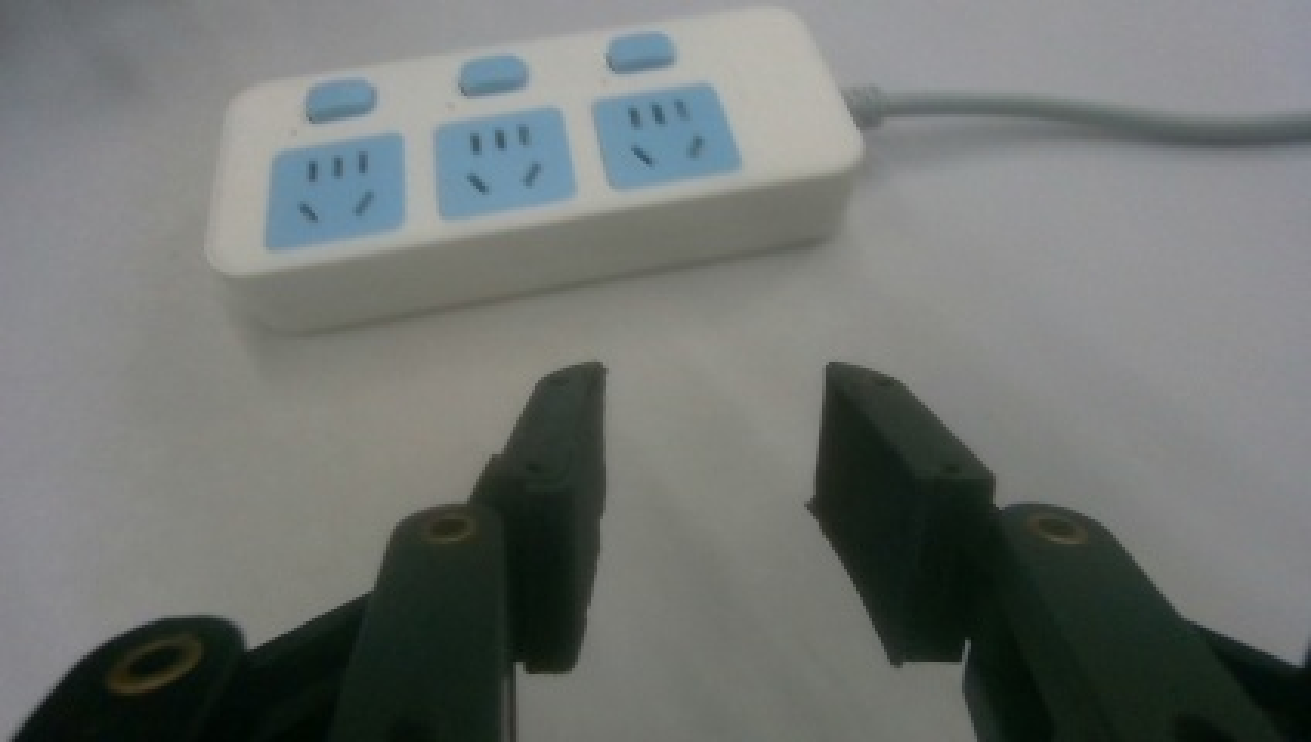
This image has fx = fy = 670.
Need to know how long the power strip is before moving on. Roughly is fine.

Approx. 16 centimetres

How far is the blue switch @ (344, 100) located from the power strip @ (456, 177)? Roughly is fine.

Approx. 5 centimetres

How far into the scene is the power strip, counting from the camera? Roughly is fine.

Approx. 17 centimetres

